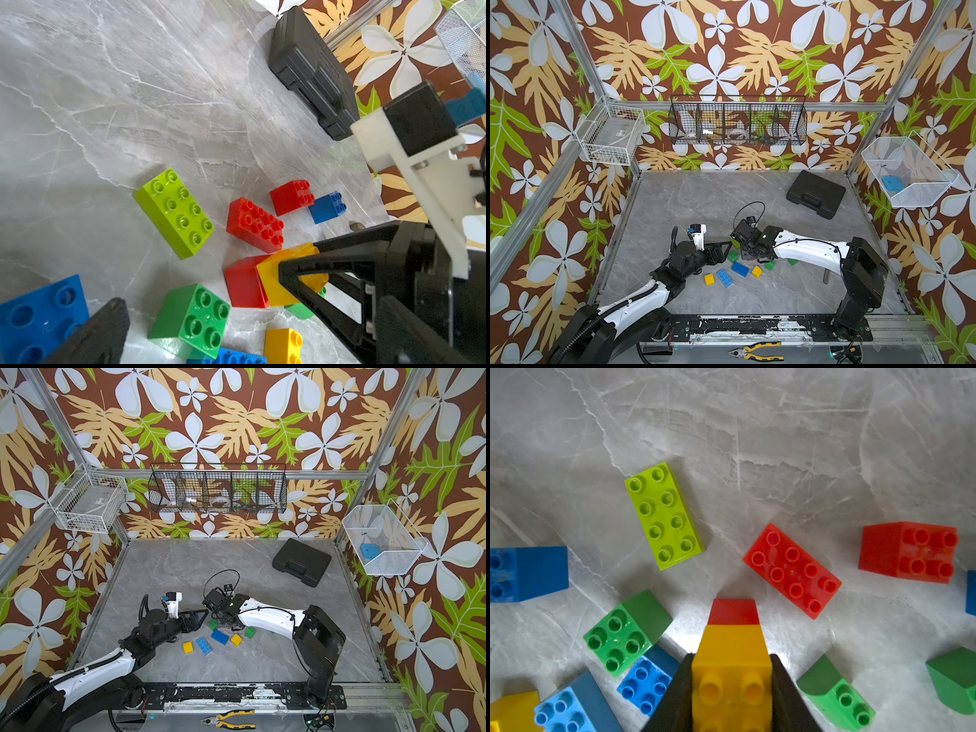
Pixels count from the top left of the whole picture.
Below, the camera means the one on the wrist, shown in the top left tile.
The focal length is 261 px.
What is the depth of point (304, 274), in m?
0.178
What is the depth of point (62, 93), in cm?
19.6
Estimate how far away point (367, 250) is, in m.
0.148
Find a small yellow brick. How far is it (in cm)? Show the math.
Pixel: (283, 353)
Endpoints: (264, 354), (300, 355)
Size in the image = sqrt((300 - 264)^2 + (355 - 354)^2) = 36 px
Real size ≈ 3.3 cm
Distance = focal length * real size / size in the image = 261 * 3.3 / 36 = 23.9 cm
